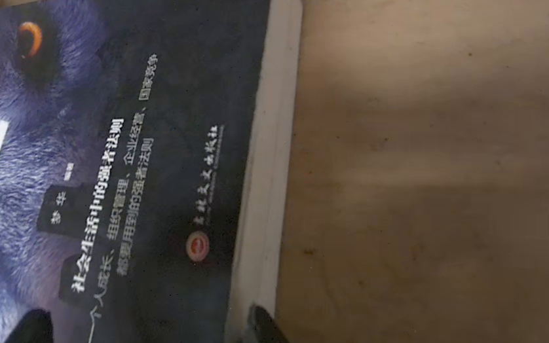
The black wolf-eye book at [46, 148] has a depth from the camera of 13.3 centimetres.
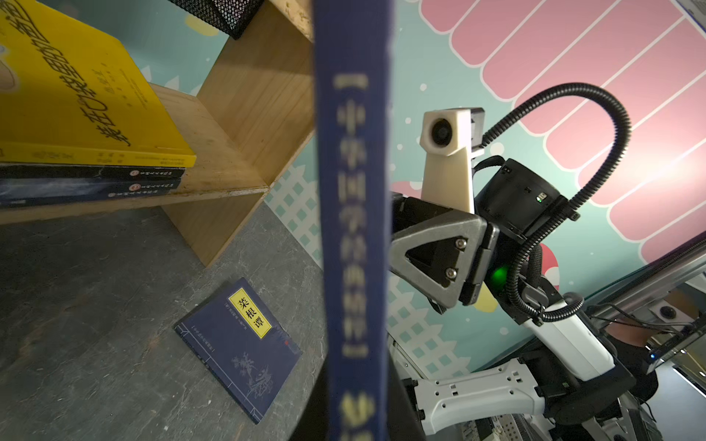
The surface at [213, 278] has a depth from the camera of 47.6 centimetres.
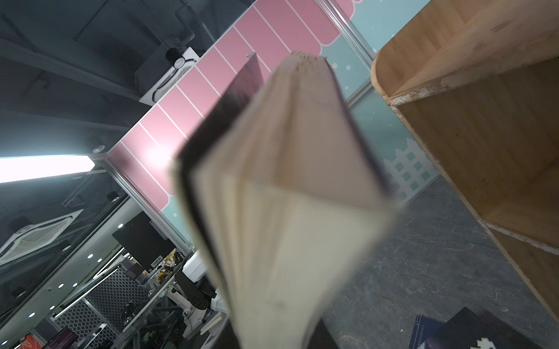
The surface at [272, 22] has a depth from the camera of 76.0 centimetres.
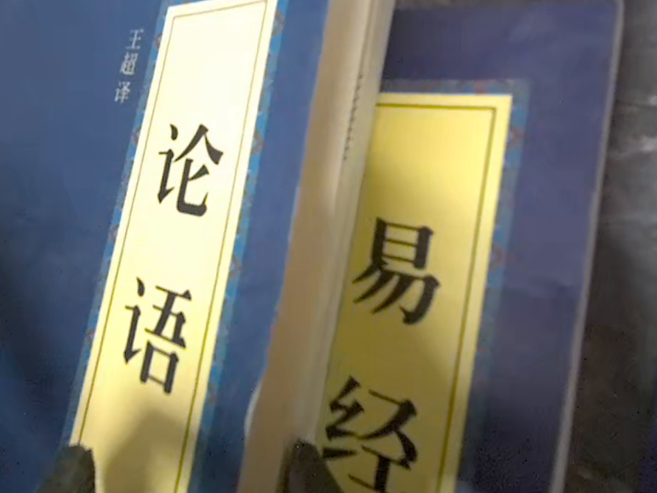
The surface at [115, 334] has a depth from the camera of 10.6 centimetres.
